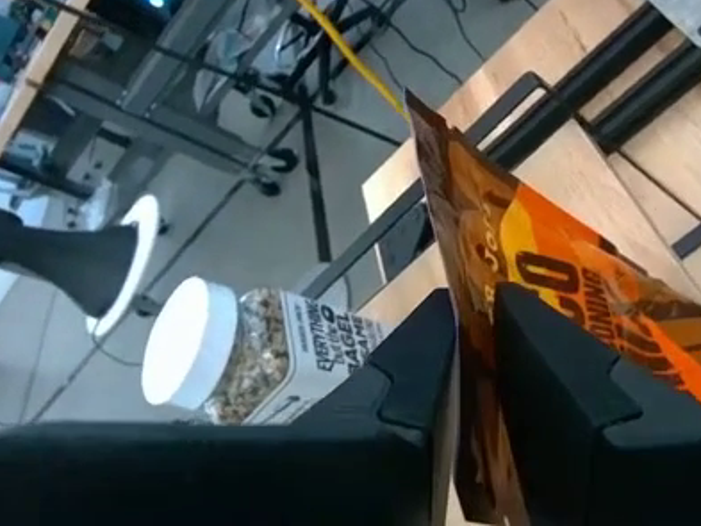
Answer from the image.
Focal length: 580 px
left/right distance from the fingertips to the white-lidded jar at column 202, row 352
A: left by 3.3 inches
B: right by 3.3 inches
A
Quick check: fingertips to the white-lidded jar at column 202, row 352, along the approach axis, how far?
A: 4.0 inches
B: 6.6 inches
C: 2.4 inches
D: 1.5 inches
C
